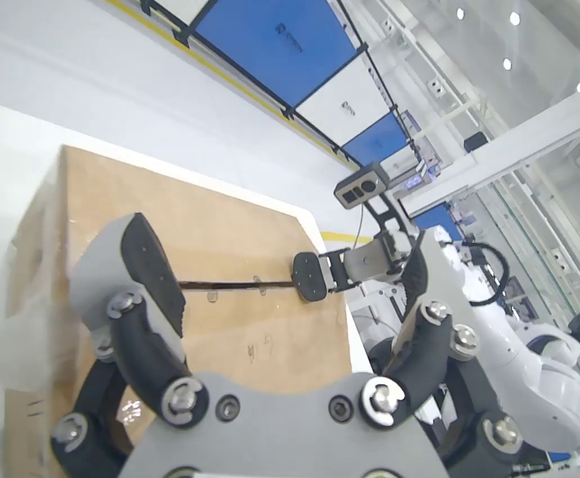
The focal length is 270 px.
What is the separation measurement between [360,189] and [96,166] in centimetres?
28.0

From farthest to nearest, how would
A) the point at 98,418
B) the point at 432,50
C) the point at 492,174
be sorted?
the point at 432,50 → the point at 492,174 → the point at 98,418

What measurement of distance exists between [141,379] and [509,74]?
734.1cm

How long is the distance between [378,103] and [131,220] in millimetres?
4004

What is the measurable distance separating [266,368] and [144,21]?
7.790ft

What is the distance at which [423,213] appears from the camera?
19.110 feet

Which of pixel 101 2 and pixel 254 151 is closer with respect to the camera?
pixel 101 2

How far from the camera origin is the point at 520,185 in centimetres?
568.0

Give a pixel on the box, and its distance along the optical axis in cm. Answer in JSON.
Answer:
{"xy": [234, 339], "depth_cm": 22.1}

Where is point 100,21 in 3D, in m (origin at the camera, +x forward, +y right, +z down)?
(1.353, -1.090, -1.249)

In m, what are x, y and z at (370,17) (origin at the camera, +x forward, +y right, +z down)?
(4.801, 1.561, -4.291)

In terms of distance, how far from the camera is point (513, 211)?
230.75 inches

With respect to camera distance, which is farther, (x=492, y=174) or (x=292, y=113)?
(x=492, y=174)

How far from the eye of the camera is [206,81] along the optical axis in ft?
6.620

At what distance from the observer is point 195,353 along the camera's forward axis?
190mm

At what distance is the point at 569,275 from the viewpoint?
5.248 m

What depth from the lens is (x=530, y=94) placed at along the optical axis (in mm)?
4703

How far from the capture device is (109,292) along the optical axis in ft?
0.259
